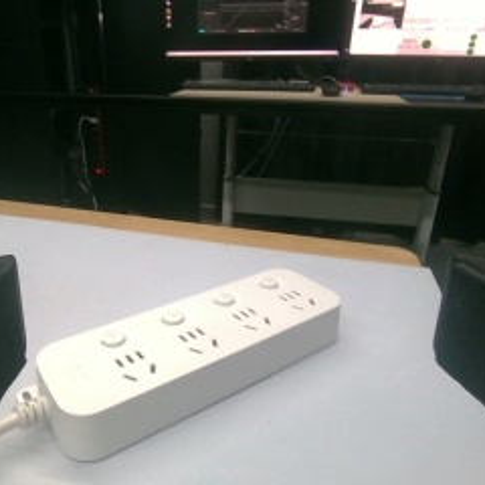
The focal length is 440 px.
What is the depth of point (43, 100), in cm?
124.5
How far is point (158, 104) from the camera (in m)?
1.188
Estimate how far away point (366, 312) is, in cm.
35.5
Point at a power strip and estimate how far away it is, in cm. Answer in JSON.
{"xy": [132, 374], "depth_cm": 23.6}
